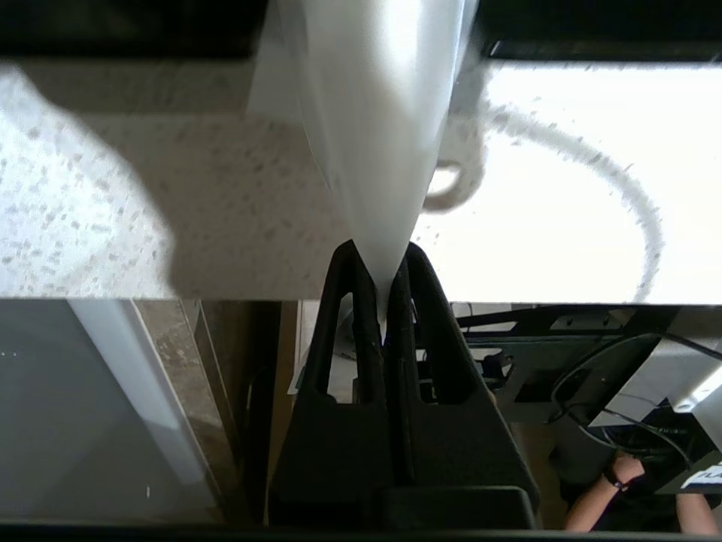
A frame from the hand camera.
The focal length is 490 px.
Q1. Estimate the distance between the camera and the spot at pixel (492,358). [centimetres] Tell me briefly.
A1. 39 centimetres from the camera.

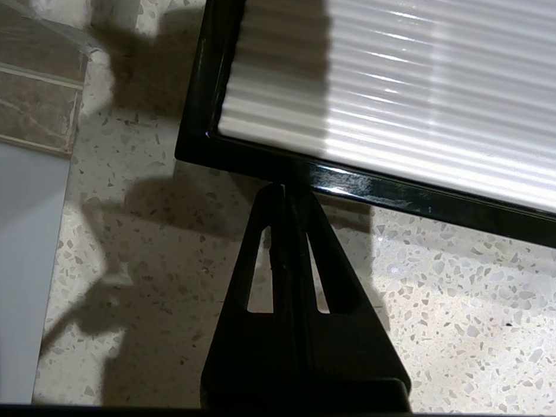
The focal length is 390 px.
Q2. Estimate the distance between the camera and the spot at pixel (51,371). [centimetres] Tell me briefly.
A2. 18 centimetres from the camera.

